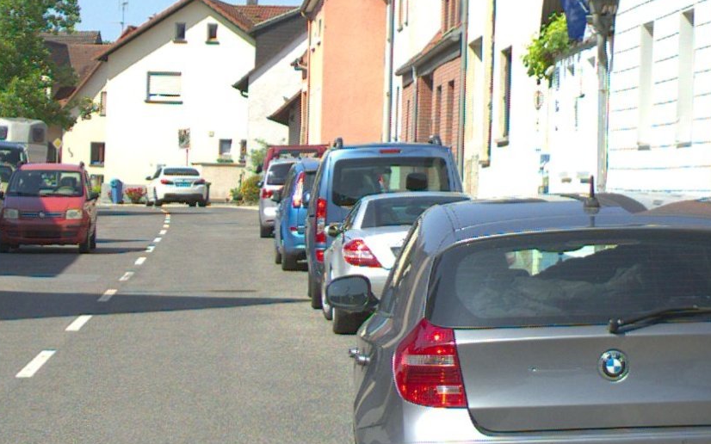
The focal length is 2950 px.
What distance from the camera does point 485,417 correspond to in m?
9.74

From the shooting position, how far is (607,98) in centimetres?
3438

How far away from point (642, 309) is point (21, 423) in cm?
833

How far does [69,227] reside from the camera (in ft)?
165

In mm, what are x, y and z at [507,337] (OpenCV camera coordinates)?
(507, 382, 9825)

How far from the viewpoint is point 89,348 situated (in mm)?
24609

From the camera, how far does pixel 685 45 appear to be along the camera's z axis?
2780 centimetres

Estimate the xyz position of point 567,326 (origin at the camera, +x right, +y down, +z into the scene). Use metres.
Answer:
(0.70, 0.34, 9.79)

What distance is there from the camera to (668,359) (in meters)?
9.72

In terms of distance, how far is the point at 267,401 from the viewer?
1937cm

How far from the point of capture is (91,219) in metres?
50.3

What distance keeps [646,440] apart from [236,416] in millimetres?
8947

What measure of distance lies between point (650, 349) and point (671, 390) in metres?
0.15

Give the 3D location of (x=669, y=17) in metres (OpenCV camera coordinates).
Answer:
(3.05, -1.98, 28.74)

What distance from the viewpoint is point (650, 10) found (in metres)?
30.5
